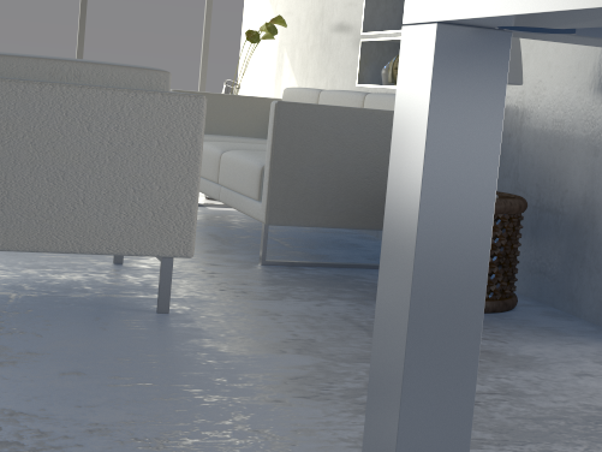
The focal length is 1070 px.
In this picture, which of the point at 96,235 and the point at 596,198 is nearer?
the point at 96,235

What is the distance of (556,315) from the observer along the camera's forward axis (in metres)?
3.38

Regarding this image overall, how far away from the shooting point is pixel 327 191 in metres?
3.81

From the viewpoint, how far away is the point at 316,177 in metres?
3.79

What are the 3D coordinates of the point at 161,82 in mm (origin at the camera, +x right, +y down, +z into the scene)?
(-374, -385, 2835)

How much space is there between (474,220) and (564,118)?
7.55ft

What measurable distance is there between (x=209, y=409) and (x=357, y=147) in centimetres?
190

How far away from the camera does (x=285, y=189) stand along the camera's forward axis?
3.76 m

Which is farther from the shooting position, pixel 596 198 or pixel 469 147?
pixel 596 198

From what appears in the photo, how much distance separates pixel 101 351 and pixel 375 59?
3.11 metres

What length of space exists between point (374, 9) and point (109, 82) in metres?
2.62

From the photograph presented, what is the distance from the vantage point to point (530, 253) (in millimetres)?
3662

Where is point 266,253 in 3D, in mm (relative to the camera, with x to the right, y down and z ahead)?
(-125, 96, 3829)

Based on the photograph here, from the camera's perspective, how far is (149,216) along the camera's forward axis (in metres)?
2.81

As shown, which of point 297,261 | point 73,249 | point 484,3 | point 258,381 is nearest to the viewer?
point 484,3

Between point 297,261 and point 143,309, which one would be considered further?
point 297,261

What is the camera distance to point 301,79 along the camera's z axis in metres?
6.01

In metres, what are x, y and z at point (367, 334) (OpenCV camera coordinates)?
(0.18, 0.29, 2.86)

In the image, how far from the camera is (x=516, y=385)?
2.47m

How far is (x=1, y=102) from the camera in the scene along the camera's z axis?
8.68 ft

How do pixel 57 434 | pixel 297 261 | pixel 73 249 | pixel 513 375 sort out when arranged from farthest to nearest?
pixel 297 261 → pixel 73 249 → pixel 513 375 → pixel 57 434

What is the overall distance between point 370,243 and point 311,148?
39.9 inches

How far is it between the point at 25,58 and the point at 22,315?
0.66 m
